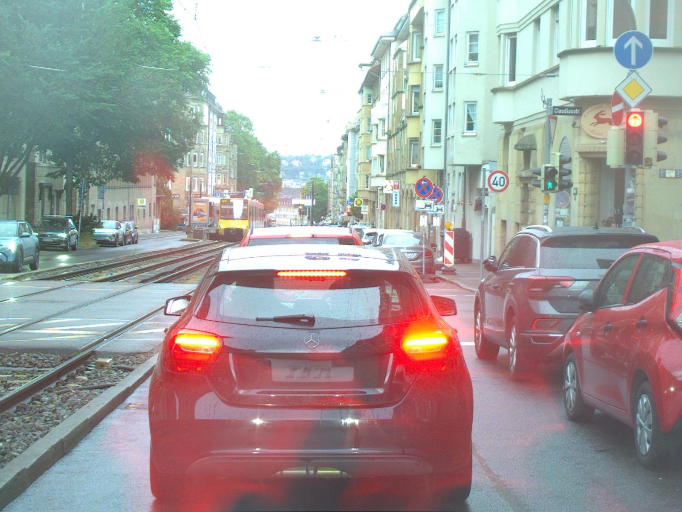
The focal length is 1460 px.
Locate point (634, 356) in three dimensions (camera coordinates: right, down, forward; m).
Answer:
(1.97, 0.67, 9.83)

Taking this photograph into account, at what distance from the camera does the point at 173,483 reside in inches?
299

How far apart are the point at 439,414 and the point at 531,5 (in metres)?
41.4

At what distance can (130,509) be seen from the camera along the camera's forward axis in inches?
313

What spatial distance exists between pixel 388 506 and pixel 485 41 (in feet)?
167

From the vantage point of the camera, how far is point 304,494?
24.8 feet

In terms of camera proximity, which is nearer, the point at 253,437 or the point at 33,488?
the point at 253,437

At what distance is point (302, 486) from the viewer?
837 cm

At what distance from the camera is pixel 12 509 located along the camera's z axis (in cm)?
777

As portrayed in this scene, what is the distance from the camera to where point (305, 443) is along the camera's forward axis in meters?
7.53

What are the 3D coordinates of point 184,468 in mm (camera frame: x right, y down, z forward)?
(-814, 1095, 7604)

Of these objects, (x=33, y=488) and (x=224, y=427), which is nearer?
(x=224, y=427)

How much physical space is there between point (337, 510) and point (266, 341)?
3.12 feet

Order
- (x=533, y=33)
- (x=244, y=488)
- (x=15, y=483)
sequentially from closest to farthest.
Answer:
(x=244, y=488), (x=15, y=483), (x=533, y=33)

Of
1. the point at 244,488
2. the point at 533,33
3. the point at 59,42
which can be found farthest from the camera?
the point at 59,42

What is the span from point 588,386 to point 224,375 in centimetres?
473

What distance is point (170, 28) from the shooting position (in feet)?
244

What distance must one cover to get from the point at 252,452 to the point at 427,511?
3.32ft

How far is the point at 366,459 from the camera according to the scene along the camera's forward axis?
7.51 meters

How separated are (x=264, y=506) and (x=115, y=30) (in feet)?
178

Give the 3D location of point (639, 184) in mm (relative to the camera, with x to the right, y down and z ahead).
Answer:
(7964, -1880, 39049)

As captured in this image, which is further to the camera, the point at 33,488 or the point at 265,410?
the point at 33,488

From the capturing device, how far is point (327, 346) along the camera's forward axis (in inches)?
299
